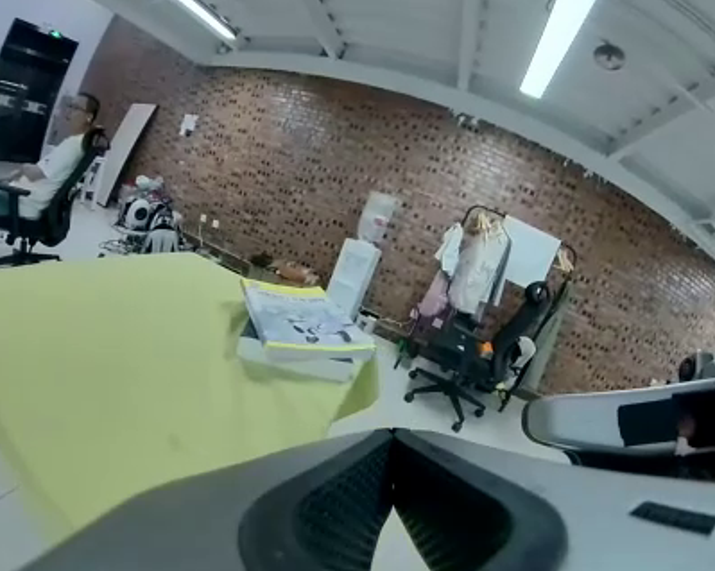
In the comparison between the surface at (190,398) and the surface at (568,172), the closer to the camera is the surface at (190,398).
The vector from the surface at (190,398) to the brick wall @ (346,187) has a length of 2.75 m.
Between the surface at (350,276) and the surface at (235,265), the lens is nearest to the surface at (350,276).
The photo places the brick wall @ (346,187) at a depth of 2.76 m.
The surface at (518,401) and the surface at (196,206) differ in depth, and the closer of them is the surface at (518,401).
